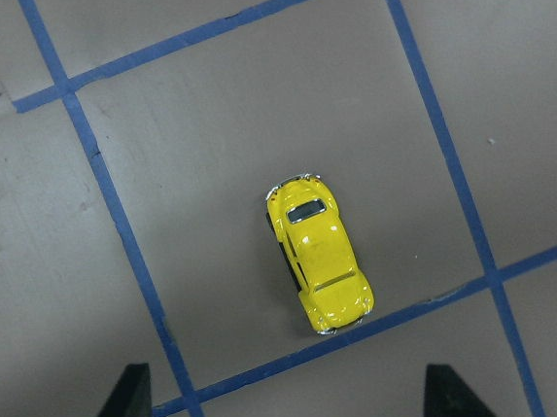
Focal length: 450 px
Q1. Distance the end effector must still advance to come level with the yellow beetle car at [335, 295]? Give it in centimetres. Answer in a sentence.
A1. Along the gripper's pointing direction, the yellow beetle car at [335, 295] lies ahead of the fingertips by 13.5 cm.

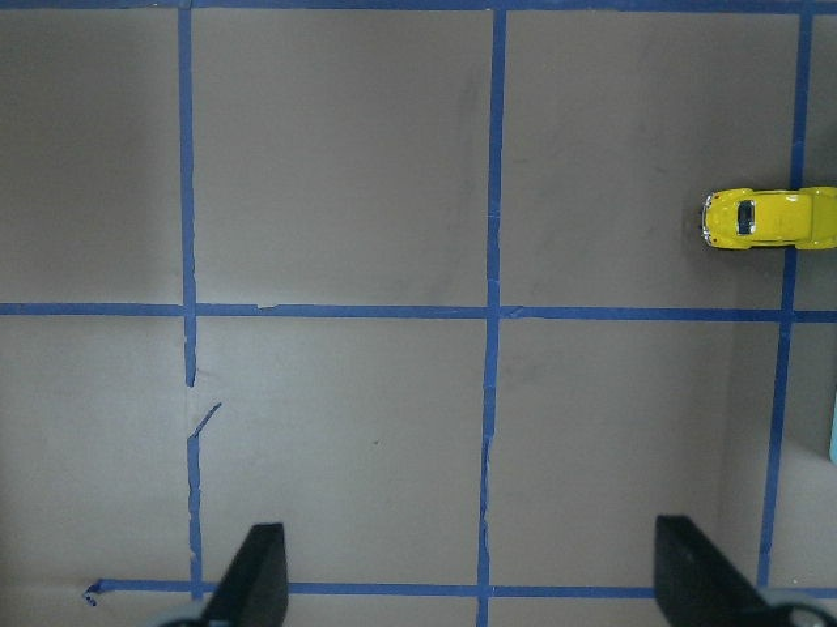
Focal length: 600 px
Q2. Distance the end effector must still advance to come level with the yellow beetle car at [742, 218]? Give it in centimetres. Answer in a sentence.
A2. Along the gripper's pointing direction, the yellow beetle car at [742, 218] lies ahead of the fingertips by 30.6 cm.

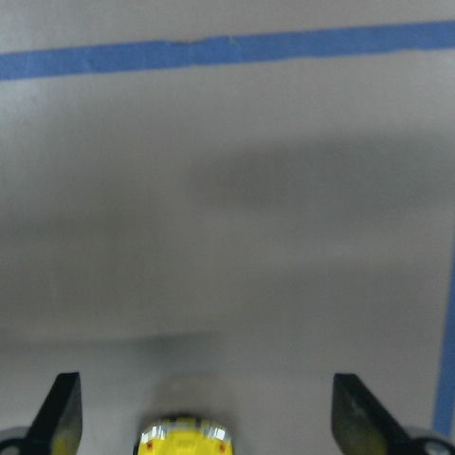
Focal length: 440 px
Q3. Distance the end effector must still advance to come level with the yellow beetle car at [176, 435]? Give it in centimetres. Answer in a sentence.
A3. Along the gripper's pointing direction, the yellow beetle car at [176, 435] lies ahead of the fingertips by 4.7 cm.

